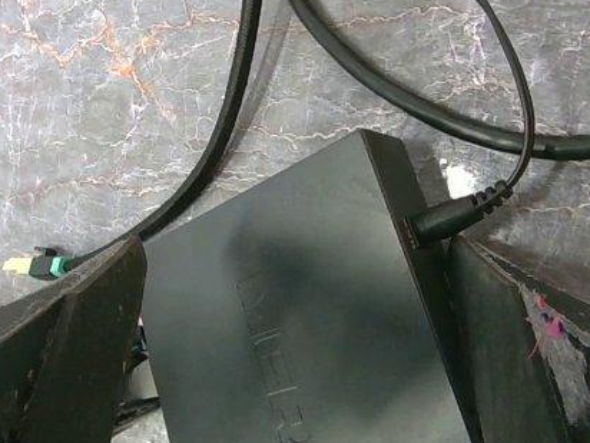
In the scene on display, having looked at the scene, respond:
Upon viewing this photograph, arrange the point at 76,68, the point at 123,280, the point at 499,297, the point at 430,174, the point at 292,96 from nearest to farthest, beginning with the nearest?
the point at 499,297 → the point at 123,280 → the point at 430,174 → the point at 292,96 → the point at 76,68

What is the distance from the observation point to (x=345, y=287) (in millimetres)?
145

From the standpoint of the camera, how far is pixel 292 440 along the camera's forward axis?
0.509 feet

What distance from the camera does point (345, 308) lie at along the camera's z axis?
0.145m

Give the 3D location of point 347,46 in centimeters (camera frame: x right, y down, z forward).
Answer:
(1.6, -5.4, 16.9)

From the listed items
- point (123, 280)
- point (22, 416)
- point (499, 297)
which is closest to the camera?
point (22, 416)

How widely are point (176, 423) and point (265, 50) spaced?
127 millimetres

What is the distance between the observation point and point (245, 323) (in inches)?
6.46

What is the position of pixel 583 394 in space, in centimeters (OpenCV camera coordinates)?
(4.1, 2.5, 8.1)

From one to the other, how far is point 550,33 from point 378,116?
0.171 ft

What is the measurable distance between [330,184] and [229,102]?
2.41 inches

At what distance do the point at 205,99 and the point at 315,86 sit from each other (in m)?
0.050

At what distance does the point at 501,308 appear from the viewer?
0.366 feet

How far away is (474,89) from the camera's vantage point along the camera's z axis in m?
0.151

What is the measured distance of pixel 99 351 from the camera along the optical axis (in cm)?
12.0

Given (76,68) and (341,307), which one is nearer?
(341,307)

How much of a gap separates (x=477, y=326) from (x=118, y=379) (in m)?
0.083

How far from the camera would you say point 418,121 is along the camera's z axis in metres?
0.160

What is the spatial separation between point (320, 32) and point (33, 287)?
193 mm

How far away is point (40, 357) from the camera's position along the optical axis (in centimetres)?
9.4

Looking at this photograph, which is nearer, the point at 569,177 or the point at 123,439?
the point at 569,177

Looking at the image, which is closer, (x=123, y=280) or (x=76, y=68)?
(x=123, y=280)

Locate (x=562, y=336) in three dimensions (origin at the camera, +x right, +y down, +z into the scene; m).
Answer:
(0.041, 0.018, 0.087)
